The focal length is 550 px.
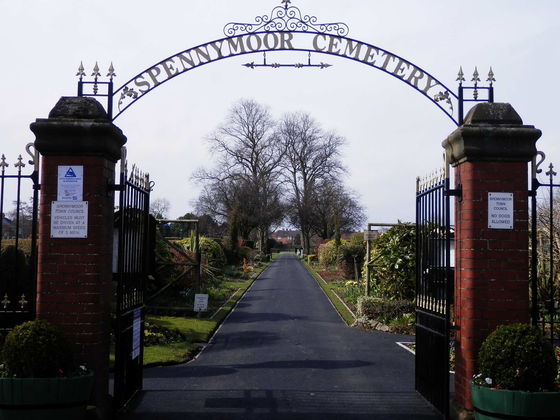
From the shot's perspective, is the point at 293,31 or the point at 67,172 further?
the point at 293,31

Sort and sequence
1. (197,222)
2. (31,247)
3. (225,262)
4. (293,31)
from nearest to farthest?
(31,247) → (293,31) → (197,222) → (225,262)

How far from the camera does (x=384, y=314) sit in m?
14.4

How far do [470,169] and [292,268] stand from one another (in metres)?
35.5

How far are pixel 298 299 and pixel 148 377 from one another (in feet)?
41.1

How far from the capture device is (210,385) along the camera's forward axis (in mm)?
7609

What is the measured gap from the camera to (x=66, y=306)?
5.56 metres

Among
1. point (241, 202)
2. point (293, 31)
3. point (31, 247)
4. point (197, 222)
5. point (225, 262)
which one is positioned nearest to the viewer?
point (31, 247)

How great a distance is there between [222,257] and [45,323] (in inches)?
1010

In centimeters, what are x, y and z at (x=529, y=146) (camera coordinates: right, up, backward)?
(257, 65, -571)

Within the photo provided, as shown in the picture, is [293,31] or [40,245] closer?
[40,245]

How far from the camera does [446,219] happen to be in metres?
5.97

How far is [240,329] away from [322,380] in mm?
5825

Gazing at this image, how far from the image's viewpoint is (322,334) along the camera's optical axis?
12.9 metres

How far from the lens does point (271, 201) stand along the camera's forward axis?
53.3m

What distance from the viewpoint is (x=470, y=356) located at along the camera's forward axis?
558 centimetres

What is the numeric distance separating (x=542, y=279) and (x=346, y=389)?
482 centimetres

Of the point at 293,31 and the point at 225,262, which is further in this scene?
the point at 225,262

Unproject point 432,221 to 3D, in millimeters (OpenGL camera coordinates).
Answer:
(1810, -134, -6562)

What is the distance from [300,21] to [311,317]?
34.6 feet

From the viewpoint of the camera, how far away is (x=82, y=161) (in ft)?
18.7

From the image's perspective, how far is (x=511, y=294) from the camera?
5.62m

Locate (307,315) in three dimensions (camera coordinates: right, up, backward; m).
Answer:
(0.81, -3.09, -16.30)
